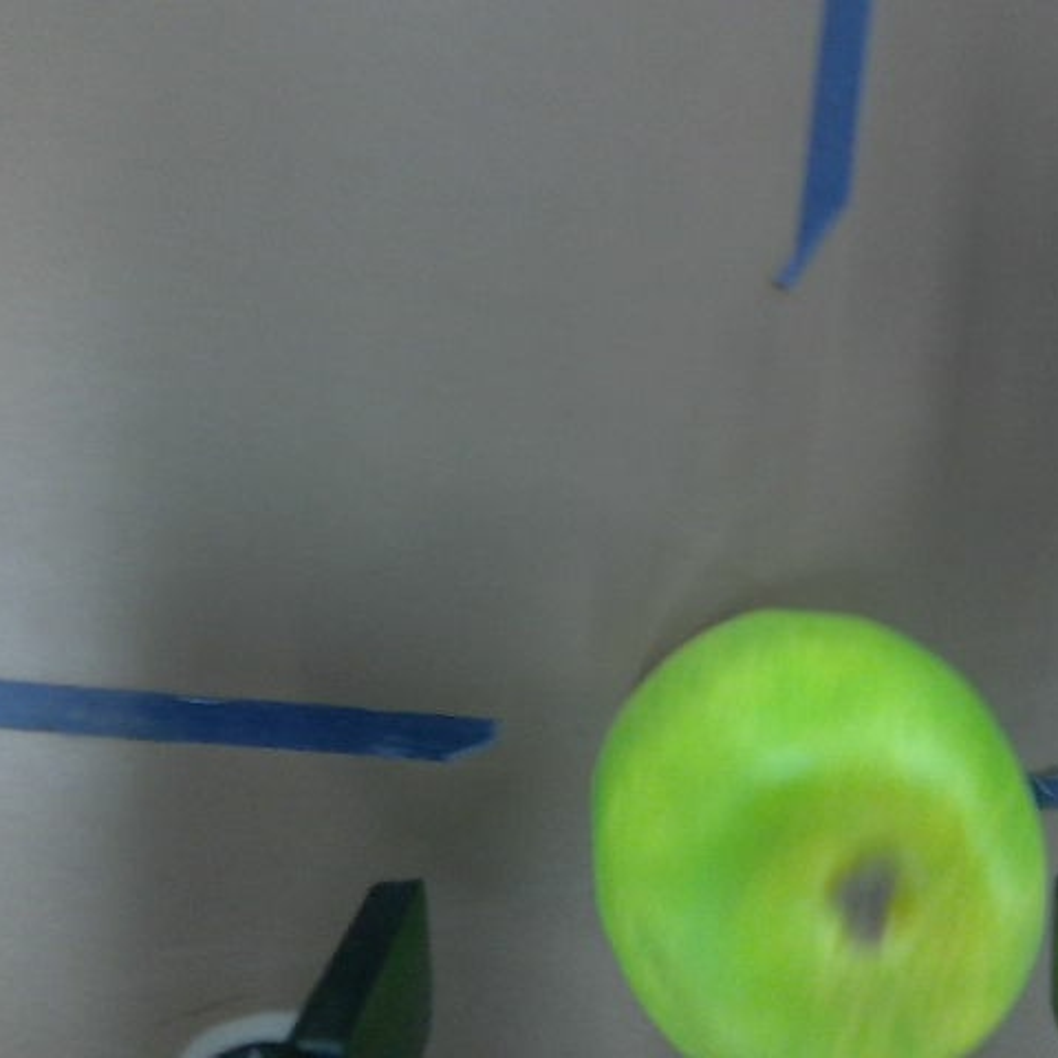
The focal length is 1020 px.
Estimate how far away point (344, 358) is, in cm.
20.4
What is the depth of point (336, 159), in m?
0.199
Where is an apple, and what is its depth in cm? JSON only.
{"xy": [821, 880], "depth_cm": 17.7}
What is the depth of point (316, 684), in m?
0.211
